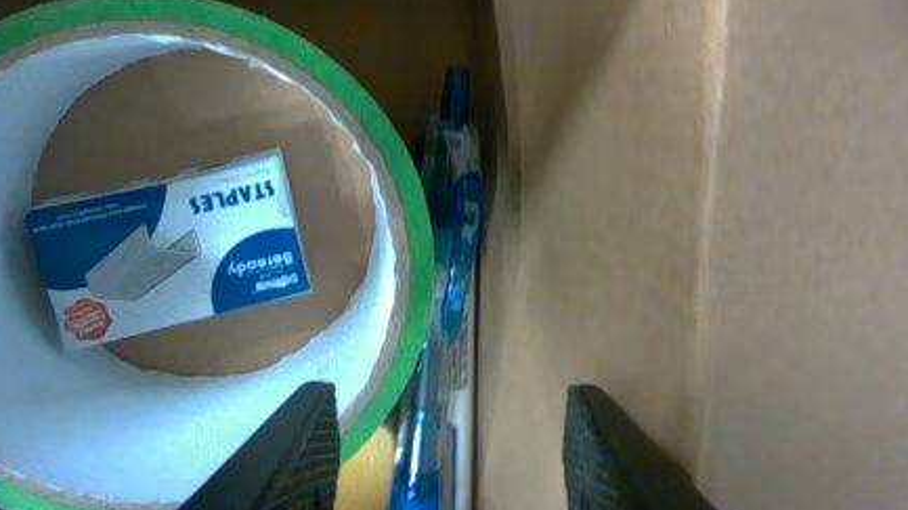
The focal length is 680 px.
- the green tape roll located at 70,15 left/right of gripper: Left
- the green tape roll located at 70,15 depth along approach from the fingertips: 0.030 m
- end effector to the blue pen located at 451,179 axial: 0.059 m
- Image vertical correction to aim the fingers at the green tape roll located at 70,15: Up
